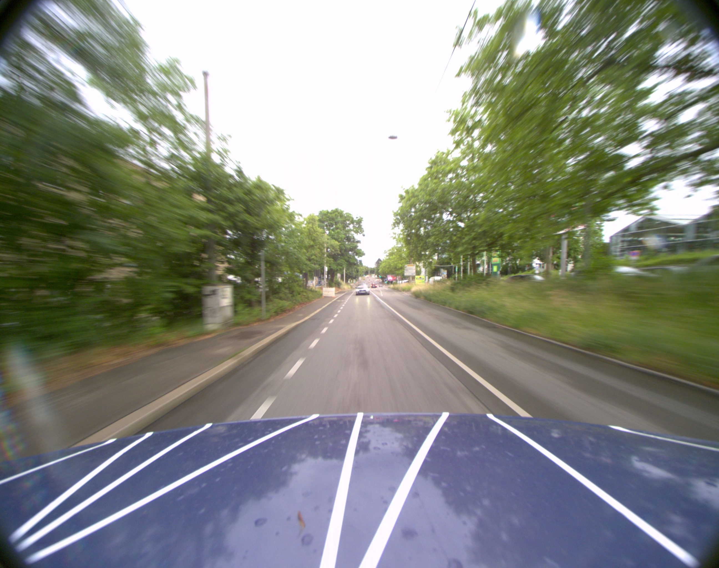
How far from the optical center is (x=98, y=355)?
5044 mm

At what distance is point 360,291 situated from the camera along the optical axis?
32.2 metres

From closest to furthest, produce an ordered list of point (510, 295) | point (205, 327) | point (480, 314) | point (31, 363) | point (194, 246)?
point (31, 363) → point (194, 246) → point (205, 327) → point (480, 314) → point (510, 295)

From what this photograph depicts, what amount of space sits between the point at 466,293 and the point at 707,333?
10656 mm

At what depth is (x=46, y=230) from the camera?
5.04 m

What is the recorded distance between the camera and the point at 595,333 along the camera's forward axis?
6602mm

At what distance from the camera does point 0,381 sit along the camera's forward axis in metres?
3.74

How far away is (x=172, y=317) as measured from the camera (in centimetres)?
979

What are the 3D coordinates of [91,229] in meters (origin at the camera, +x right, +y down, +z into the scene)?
(-5.08, -1.08, 4.76)

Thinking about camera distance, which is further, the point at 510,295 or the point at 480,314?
the point at 510,295

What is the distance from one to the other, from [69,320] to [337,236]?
119 feet

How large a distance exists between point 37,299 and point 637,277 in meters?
16.2

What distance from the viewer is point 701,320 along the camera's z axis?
526 centimetres

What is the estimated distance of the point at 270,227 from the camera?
37.6 ft

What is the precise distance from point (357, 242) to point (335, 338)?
142ft

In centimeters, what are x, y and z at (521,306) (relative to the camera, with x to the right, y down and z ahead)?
(705, 86, 1108)

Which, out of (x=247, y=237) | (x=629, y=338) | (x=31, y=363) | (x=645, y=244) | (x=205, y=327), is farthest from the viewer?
(x=645, y=244)

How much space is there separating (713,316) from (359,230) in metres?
43.0

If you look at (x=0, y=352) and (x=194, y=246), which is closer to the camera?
(x=0, y=352)

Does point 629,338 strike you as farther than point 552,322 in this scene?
No

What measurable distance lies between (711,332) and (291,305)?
1599 cm

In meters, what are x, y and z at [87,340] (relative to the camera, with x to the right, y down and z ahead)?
(-5.29, 1.03, 4.89)

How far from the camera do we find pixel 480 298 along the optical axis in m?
13.5
